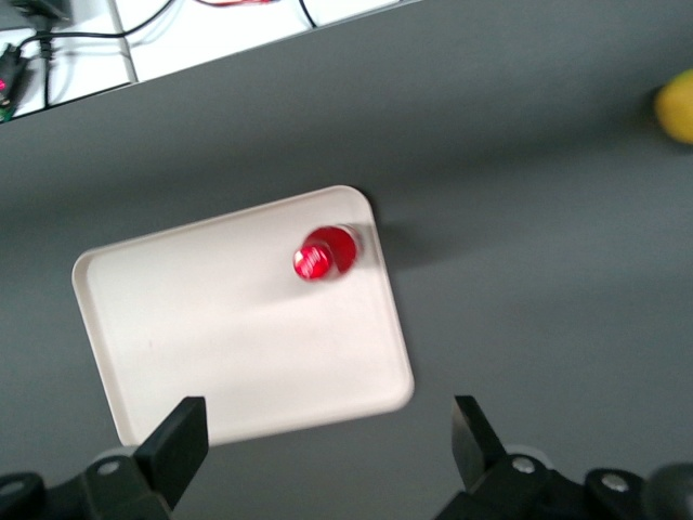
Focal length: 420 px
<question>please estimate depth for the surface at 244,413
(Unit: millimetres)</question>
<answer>around 512 millimetres</answer>
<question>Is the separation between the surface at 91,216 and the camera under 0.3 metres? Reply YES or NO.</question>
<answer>NO</answer>
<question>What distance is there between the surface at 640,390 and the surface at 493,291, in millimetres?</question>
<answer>around 203 millimetres</answer>
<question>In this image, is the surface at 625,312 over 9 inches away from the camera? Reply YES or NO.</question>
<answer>YES</answer>
